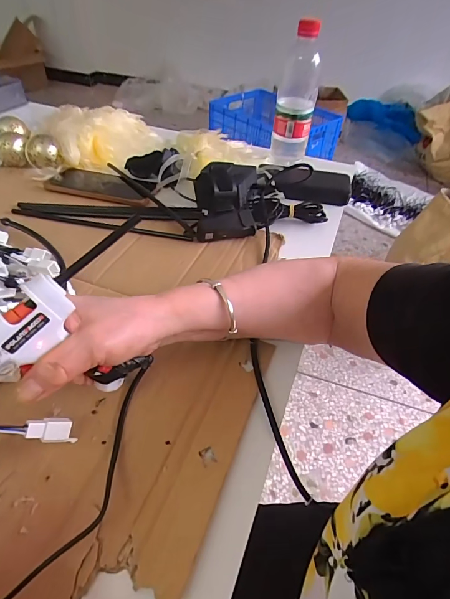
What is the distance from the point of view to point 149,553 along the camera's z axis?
233 mm

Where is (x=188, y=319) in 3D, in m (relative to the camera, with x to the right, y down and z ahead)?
(-0.030, 0.016, 0.285)

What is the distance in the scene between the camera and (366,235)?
190.5 cm

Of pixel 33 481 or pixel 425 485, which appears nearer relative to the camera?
pixel 425 485

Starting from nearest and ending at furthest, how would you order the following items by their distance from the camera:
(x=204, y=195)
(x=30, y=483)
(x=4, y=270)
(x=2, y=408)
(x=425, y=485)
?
(x=425, y=485) < (x=30, y=483) < (x=2, y=408) < (x=4, y=270) < (x=204, y=195)

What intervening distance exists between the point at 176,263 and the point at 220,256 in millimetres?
58

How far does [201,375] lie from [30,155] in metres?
0.52

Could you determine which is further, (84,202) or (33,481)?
(84,202)

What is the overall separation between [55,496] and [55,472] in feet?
0.06

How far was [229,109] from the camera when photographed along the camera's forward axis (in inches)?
87.61

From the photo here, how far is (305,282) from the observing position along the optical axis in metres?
0.33

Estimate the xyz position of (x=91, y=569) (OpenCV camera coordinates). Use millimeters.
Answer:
(-86, 174, 225)

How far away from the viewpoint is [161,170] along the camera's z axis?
0.57 metres

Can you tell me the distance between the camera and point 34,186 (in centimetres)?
55.3

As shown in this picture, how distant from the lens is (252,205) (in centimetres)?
52.7

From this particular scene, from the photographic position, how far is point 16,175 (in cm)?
57.5

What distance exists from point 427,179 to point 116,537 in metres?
2.84

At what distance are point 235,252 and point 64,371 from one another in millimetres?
290

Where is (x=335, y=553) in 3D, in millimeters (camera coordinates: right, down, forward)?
(90, 207, 285)

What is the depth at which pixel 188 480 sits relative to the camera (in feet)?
0.87

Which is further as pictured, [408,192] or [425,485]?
[408,192]

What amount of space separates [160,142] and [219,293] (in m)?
0.54

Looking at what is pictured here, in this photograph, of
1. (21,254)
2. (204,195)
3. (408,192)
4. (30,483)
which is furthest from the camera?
(408,192)
